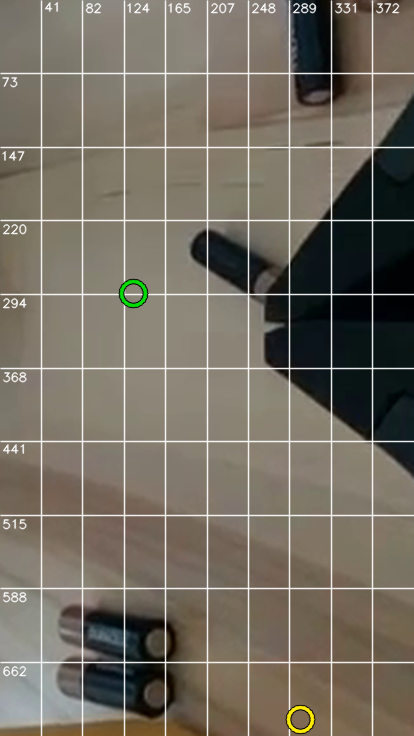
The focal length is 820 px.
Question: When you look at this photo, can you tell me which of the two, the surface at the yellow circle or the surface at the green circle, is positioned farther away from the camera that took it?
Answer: the surface at the green circle

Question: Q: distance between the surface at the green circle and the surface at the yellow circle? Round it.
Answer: 14 centimetres

